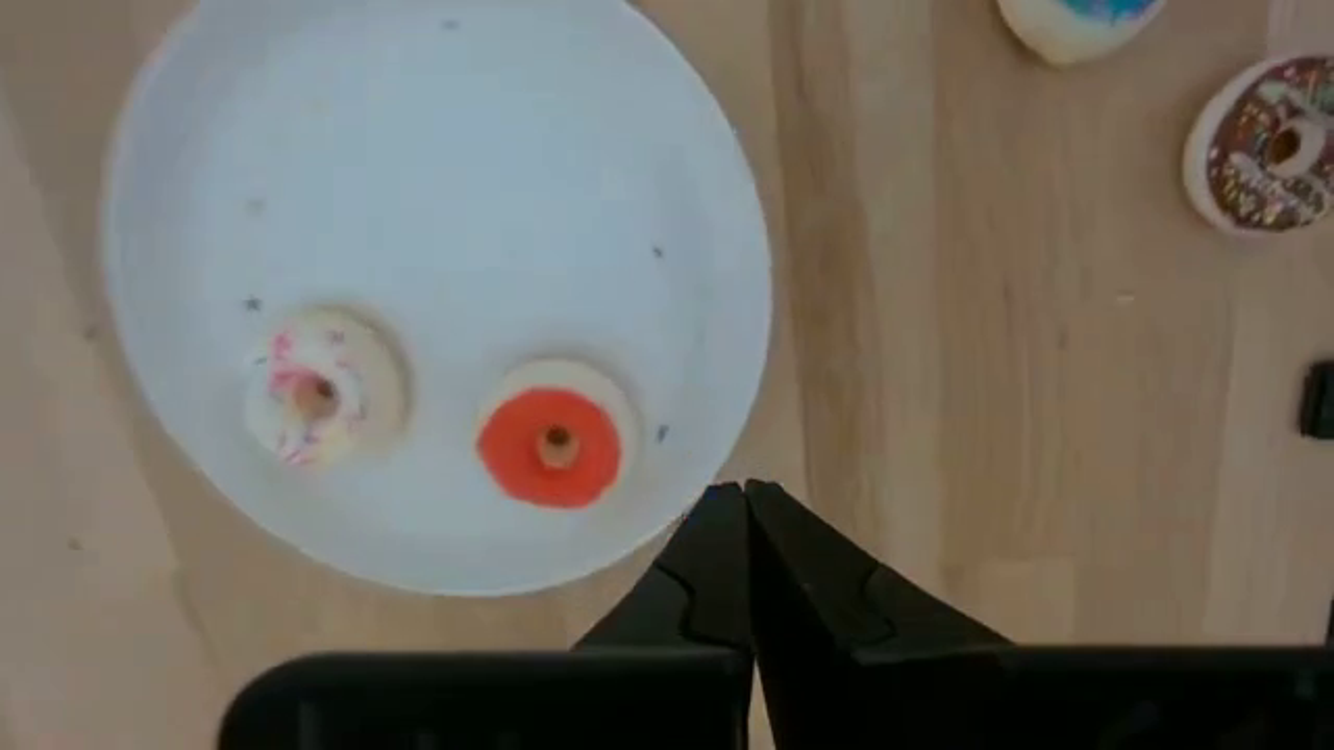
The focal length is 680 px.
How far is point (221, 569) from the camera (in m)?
0.248
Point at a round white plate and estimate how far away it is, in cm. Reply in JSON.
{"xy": [188, 188], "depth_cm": 20.1}
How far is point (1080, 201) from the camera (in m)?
0.205
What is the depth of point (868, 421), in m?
0.226
